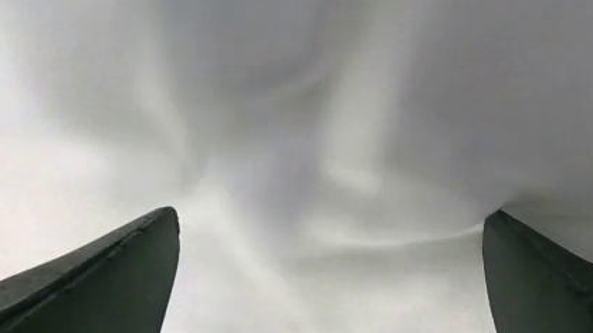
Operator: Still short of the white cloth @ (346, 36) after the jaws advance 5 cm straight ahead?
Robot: no
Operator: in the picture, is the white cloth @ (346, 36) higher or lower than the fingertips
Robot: higher
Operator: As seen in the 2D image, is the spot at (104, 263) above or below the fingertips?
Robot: below
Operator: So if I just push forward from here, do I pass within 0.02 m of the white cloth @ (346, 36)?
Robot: no
